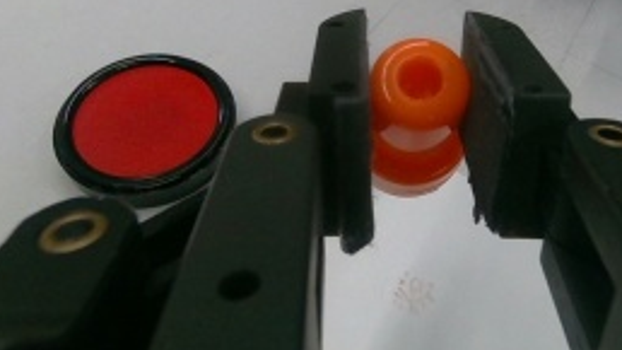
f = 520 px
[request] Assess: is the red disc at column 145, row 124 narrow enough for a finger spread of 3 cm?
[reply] no
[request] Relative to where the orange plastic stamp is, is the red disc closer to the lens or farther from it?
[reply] farther
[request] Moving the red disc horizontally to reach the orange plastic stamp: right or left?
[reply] right
